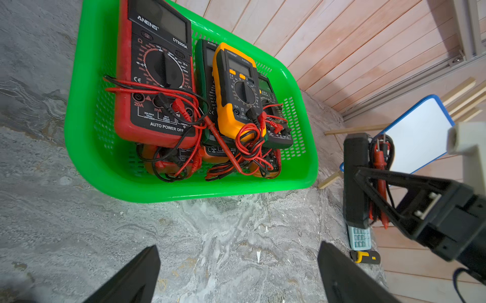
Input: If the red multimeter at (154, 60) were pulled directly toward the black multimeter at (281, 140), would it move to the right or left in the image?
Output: Right
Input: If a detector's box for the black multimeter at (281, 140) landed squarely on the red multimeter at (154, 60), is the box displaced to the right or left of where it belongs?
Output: Left
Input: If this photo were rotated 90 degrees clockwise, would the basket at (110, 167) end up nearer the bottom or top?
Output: Top
